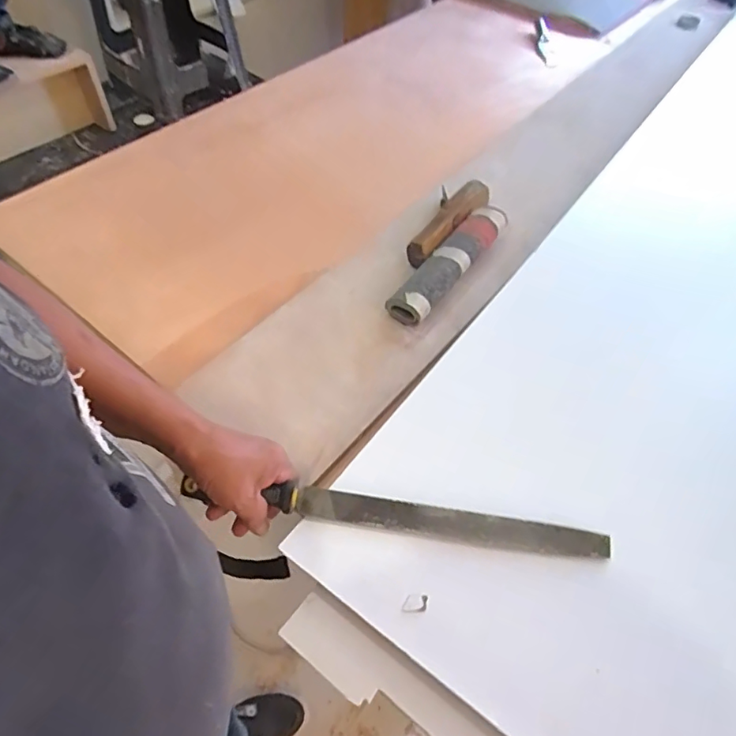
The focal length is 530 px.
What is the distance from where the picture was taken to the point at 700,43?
1.46m

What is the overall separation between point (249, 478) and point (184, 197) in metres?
0.77

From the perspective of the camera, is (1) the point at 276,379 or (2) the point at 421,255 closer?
(1) the point at 276,379

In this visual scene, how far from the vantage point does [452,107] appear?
3.849 ft

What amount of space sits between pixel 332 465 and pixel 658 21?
1.64 m

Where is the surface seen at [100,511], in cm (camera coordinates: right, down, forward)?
(-12.6, 6.8, 24.9)

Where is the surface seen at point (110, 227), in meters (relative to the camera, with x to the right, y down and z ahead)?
(-0.469, -0.255, 0.962)

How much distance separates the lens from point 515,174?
3.554 feet

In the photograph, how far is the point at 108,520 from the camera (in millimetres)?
253

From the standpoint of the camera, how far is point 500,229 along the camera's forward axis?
797mm

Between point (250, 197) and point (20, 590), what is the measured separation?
3.291 ft

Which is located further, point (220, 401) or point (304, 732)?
point (304, 732)

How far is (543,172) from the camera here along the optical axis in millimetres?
1069

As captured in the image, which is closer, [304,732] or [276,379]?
[276,379]

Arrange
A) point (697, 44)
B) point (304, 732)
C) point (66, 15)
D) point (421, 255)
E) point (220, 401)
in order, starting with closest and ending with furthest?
1. point (220, 401)
2. point (421, 255)
3. point (304, 732)
4. point (697, 44)
5. point (66, 15)

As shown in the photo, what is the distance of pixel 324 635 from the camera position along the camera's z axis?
0.47 meters

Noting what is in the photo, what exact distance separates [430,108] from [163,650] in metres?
1.17

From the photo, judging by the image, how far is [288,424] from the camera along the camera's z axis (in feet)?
2.03

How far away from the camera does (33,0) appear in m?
1.74

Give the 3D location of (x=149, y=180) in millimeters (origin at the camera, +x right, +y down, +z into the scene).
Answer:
(-422, -363, 1023)

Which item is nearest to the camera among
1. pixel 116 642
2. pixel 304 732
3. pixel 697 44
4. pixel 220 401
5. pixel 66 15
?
pixel 116 642

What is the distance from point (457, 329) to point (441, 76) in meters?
0.78

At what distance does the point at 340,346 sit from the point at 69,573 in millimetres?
498
